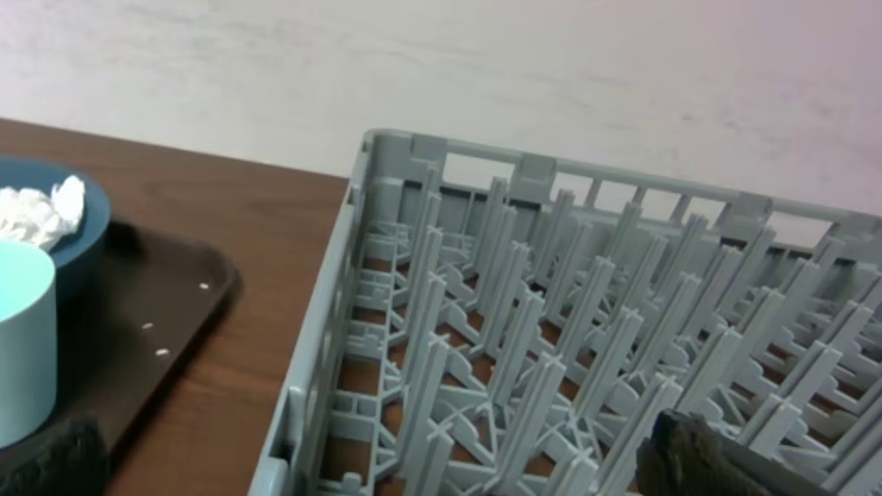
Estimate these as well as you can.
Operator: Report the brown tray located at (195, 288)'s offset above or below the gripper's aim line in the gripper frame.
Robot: down: 11.3 centimetres
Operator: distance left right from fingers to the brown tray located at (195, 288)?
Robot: left: 12.5 centimetres
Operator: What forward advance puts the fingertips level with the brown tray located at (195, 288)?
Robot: 28.2 centimetres
